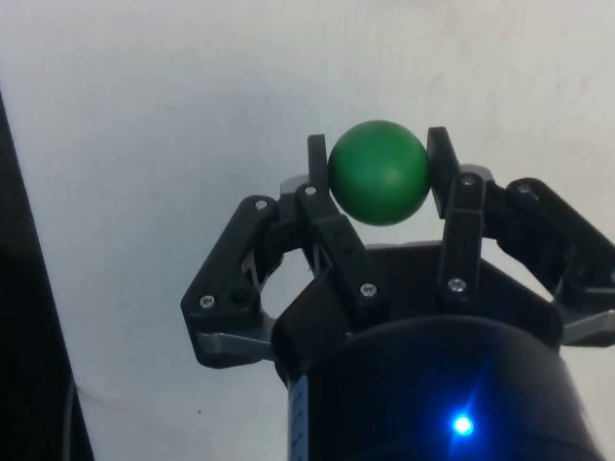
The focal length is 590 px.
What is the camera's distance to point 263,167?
1.465 ft

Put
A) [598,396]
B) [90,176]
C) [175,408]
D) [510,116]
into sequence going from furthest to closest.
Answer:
[175,408] > [598,396] > [90,176] > [510,116]

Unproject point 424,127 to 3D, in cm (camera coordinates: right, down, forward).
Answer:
(8.3, -7.3, 42.2)

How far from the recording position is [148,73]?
16.33 inches

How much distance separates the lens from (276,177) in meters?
0.45

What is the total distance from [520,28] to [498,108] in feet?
0.17

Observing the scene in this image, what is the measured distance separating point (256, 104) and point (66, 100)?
5.38 inches

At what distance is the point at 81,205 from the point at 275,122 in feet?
0.57

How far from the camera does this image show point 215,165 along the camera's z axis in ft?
1.47

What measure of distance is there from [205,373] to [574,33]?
1.371 feet

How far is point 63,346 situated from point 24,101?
0.802 feet

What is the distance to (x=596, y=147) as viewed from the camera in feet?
1.38

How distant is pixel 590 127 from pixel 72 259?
1.364 feet

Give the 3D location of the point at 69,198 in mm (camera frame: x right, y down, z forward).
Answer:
(-189, -25, 473)

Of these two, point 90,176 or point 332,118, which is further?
point 90,176

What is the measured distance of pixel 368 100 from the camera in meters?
0.41

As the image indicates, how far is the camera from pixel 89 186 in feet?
1.53

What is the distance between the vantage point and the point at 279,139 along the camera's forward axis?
43.4cm

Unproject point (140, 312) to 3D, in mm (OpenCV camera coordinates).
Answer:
(-149, 74, 531)

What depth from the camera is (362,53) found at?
397mm

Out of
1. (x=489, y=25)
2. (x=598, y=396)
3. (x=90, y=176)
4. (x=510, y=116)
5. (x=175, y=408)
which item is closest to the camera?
(x=489, y=25)

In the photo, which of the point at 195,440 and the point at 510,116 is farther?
the point at 195,440

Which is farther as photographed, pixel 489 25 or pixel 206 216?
pixel 206 216
